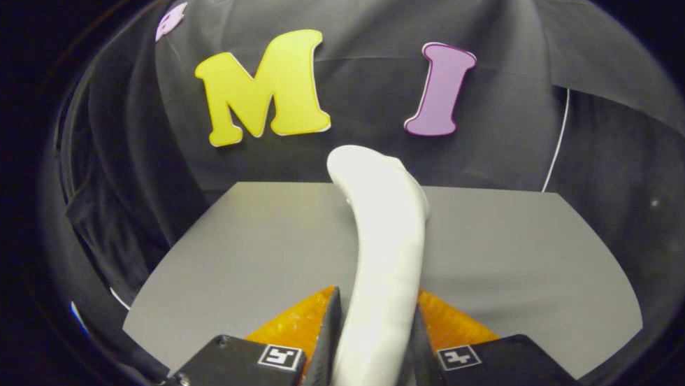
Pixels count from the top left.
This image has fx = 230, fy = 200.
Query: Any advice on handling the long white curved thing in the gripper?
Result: Keep a steady, moderate grip around its middle and move slowly so the long ends don't swing into anything.
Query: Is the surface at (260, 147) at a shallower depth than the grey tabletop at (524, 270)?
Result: No
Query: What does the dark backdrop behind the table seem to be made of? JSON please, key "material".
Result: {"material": "fabric"}
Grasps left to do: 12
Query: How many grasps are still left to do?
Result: There are 12 grasps left to do.
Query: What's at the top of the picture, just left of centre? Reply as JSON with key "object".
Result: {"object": "yellow letter M"}
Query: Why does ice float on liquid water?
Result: Ice is less dense than liquid water because its molecules sit in a more open structure when frozen.
